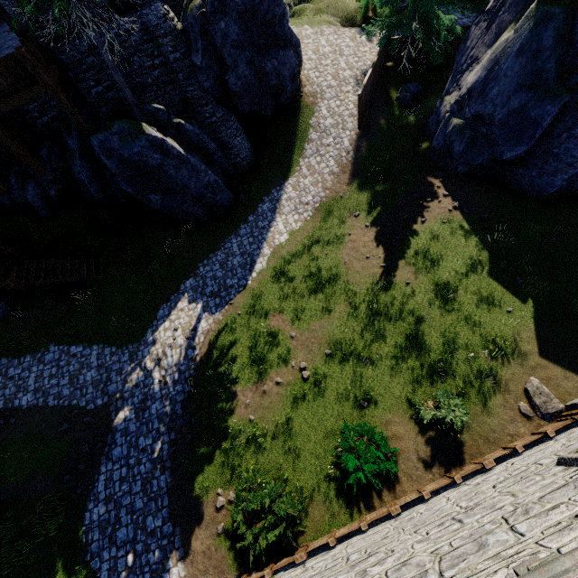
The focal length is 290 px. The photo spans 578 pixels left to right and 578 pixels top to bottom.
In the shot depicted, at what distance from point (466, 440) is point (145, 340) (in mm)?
13896

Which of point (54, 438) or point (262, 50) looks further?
point (262, 50)

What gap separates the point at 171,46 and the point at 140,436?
17.7 meters

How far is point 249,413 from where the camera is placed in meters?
11.5

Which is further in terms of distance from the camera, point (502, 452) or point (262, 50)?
point (262, 50)

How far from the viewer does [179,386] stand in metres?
12.6

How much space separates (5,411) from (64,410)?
2.66m

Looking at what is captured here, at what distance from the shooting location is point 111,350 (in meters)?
14.2

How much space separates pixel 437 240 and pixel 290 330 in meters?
7.87

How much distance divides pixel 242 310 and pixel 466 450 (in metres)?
10.1

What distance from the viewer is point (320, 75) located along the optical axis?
1850 centimetres

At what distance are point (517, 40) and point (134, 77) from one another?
16941 mm

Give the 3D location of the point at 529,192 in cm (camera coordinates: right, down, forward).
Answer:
(1108, -443, 1330)

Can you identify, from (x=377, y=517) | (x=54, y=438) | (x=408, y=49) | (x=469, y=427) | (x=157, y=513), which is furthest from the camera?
(x=408, y=49)

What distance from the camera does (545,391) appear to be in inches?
371

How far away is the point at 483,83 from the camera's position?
12688 millimetres

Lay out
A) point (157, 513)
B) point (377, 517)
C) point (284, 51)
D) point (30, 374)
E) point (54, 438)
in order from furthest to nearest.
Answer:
point (284, 51)
point (30, 374)
point (54, 438)
point (157, 513)
point (377, 517)

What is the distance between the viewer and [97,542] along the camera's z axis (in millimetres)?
10398

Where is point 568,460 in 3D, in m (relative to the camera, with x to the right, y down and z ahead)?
(5.65, 3.46, 5.84)

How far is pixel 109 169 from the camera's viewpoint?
1569cm

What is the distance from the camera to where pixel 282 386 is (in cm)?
1172

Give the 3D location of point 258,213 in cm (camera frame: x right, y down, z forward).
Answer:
(-176, -439, 1681)

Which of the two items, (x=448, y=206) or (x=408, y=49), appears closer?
(x=448, y=206)
